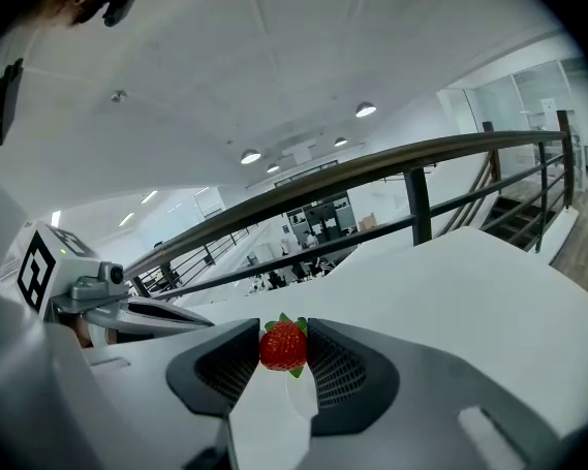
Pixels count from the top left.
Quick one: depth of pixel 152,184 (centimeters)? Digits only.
237.7
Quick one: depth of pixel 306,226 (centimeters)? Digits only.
667.2
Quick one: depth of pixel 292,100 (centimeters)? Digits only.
332.0
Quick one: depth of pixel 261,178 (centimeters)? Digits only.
606.0
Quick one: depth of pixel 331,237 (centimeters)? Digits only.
674.9
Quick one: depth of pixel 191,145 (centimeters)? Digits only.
324.4
